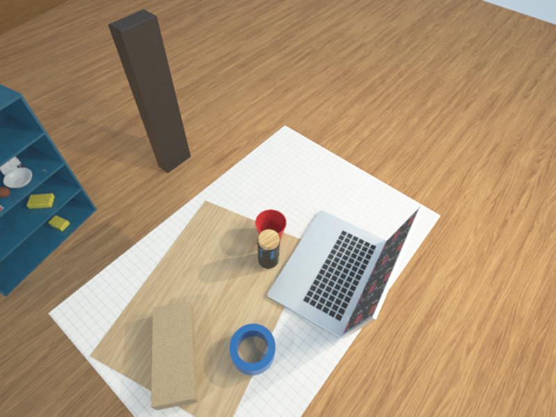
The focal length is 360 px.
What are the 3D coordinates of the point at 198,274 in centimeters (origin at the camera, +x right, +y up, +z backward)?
(-22.6, -18.7, -101.7)

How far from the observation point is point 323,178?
1.243 metres

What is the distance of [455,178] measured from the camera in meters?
2.426

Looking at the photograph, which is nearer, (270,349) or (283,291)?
(270,349)

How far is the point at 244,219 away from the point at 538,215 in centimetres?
208.7

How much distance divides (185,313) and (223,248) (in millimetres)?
235

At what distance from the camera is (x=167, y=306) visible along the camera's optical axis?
905 millimetres

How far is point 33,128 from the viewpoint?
1.692m

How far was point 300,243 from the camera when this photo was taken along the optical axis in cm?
107.2

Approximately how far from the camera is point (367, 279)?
3.312ft

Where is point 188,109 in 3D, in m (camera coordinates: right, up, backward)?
(-0.693, 0.769, -2.775)

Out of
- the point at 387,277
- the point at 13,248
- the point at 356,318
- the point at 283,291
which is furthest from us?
the point at 13,248

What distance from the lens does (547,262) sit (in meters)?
2.066

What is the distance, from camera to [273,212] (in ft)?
3.489

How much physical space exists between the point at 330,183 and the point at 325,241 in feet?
0.795

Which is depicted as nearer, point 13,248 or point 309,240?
point 309,240

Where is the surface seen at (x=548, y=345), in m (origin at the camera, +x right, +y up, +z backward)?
(1.355, -0.684, -1.790)

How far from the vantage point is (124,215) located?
2178 millimetres

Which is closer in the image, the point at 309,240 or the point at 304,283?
the point at 304,283

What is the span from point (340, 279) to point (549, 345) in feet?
4.922

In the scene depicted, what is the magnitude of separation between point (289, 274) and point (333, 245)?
166 mm

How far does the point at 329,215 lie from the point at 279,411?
0.569m

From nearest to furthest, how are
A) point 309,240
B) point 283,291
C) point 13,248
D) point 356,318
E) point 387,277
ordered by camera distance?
point 387,277, point 356,318, point 283,291, point 309,240, point 13,248
